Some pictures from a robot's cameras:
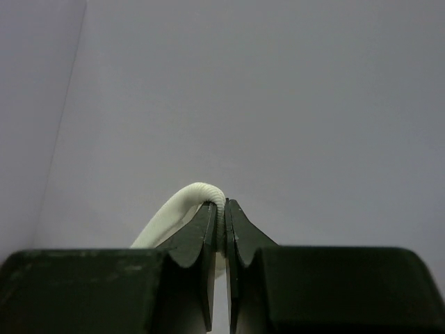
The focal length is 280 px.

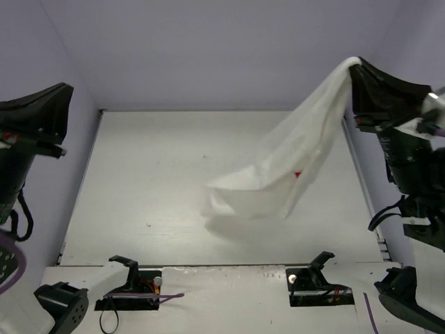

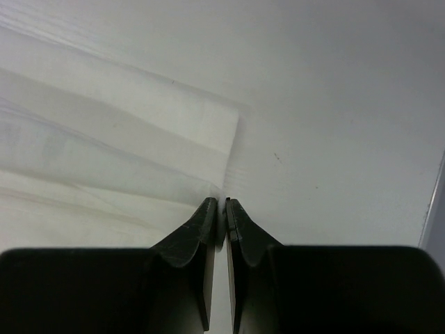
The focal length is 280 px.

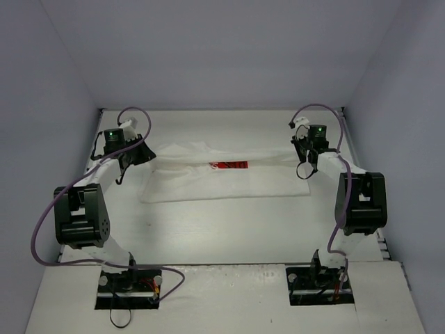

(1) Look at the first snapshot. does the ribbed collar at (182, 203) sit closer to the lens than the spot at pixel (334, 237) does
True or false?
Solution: true
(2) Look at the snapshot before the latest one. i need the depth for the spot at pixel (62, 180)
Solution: 16.5 cm
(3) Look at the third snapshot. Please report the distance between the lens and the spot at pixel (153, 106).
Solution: 18.5 cm
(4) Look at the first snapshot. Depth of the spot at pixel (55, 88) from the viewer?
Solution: 88.3 cm
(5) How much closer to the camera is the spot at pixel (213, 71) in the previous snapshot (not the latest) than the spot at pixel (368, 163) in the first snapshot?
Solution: 42.6 cm
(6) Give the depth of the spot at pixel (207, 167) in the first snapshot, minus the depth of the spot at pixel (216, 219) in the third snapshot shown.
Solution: 63.4 cm
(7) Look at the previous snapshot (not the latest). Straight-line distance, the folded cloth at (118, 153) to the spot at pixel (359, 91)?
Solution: 21.0 cm
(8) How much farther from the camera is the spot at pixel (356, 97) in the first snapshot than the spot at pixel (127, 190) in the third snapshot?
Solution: 45.9 cm
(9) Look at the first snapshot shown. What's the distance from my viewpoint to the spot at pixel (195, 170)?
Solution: 77.7 cm
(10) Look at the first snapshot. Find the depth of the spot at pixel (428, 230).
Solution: 59.9 cm
